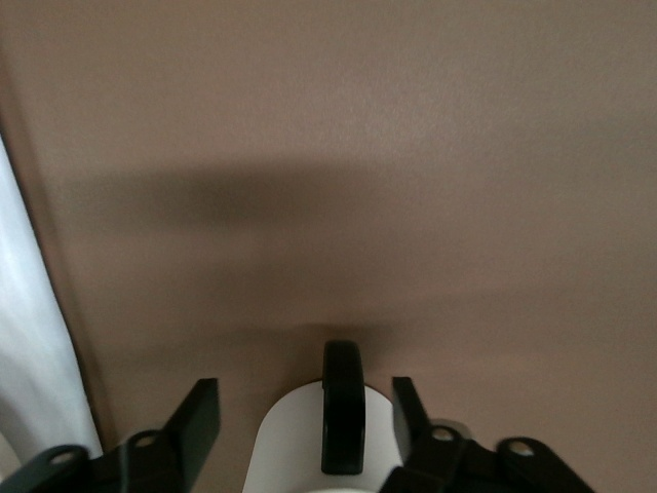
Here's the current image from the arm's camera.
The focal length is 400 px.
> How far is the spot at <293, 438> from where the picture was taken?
6.9 in
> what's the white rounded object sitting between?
it's between the two black jaws of the gripper.
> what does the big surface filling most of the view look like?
a plain brown surface with soft shadows
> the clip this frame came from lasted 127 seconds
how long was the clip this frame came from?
it lasted 127 seconds.
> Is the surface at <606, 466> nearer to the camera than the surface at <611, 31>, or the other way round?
the surface at <611, 31>
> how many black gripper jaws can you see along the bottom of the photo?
there are two black gripper jaws.
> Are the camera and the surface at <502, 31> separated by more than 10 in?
no
